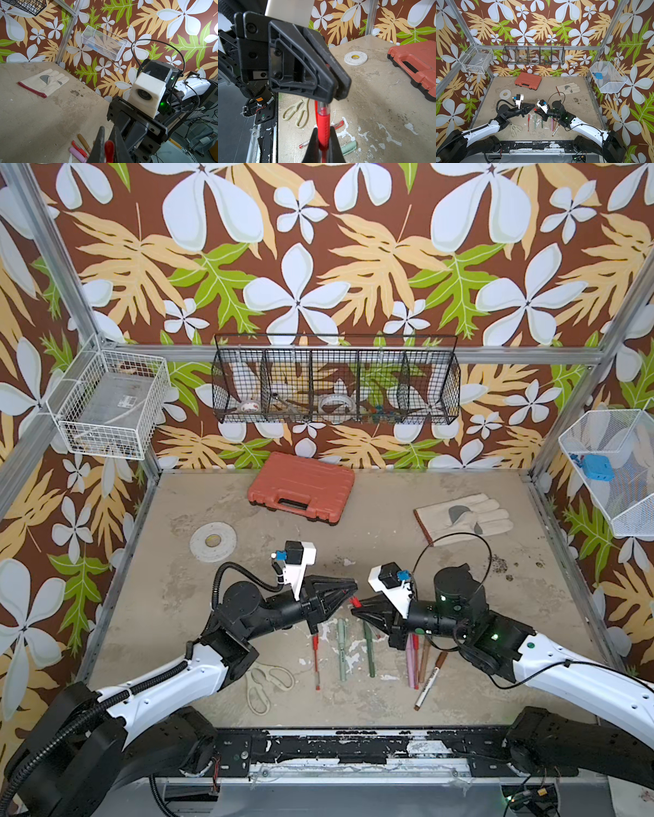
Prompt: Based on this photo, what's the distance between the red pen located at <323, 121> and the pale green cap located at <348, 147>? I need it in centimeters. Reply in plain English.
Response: I get 23.1 centimetres.

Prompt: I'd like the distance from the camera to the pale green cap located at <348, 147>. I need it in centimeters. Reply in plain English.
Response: Maybe 24.8 centimetres.

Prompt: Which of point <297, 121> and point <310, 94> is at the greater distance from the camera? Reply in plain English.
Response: My answer is point <297, 121>.

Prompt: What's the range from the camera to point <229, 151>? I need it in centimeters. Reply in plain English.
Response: The camera is 28.0 centimetres from point <229, 151>.

